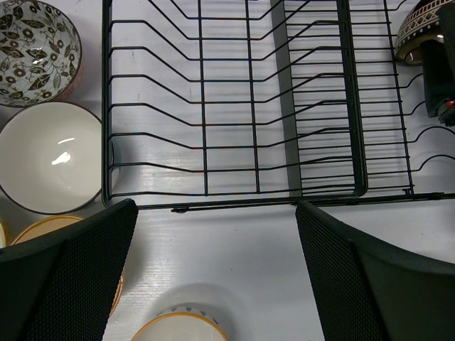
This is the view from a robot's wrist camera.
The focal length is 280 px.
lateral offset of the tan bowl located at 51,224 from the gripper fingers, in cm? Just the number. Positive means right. -16.9
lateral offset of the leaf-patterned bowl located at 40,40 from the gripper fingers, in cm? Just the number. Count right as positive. -21.9
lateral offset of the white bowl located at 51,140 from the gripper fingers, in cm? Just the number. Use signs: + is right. -19.3
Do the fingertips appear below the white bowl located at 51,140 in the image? yes
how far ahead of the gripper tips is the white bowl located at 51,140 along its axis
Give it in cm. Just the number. 14.2
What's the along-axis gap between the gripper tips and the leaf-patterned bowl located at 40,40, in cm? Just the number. 24.5
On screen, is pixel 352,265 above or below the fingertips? below
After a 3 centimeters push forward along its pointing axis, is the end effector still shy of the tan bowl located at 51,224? yes
